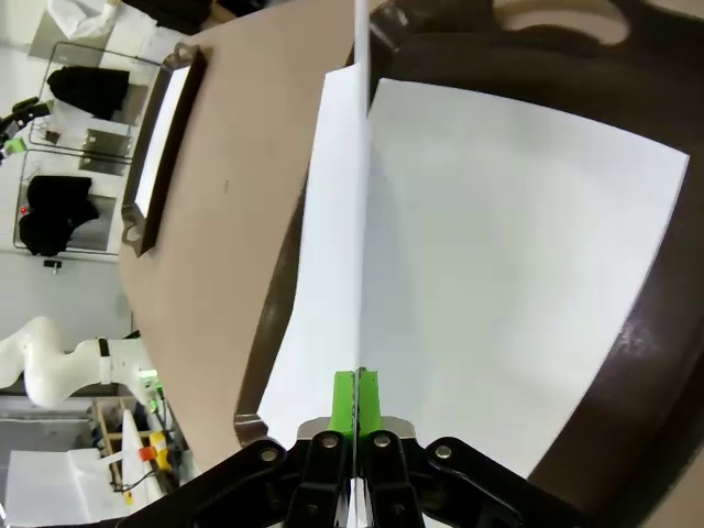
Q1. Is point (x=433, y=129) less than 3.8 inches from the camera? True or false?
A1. False

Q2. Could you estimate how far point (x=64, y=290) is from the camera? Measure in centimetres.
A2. Around 395.3 centimetres.

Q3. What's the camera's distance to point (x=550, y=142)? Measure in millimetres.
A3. Depth: 177 millimetres.

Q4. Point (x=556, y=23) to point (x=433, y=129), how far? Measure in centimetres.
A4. It's about 10.1 centimetres.

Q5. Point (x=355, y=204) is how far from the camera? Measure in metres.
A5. Maybe 0.262 metres.

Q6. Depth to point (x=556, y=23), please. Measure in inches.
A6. Somewhere near 6.5 inches.

